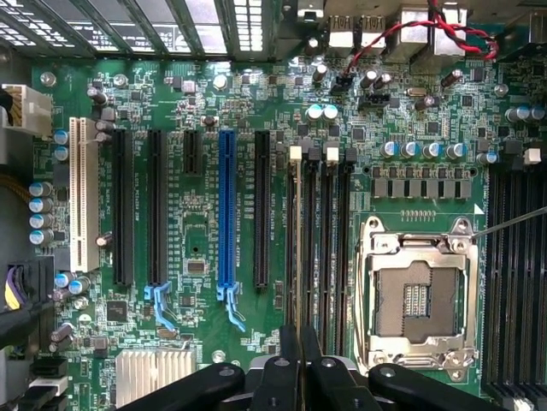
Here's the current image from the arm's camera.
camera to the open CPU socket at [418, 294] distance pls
The open CPU socket at [418, 294] has a depth from the camera of 20.9 centimetres.
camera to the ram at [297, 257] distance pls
The ram at [297, 257] has a depth from the camera of 20.1 centimetres.
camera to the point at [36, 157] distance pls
The point at [36, 157] has a depth from the camera of 19.9 centimetres.
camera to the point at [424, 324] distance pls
The point at [424, 324] has a depth from the camera of 20.9 centimetres.
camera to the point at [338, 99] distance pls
The point at [338, 99] has a depth from the camera of 20.5 centimetres.
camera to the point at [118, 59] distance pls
The point at [118, 59] has a depth from the camera of 19.9 centimetres.
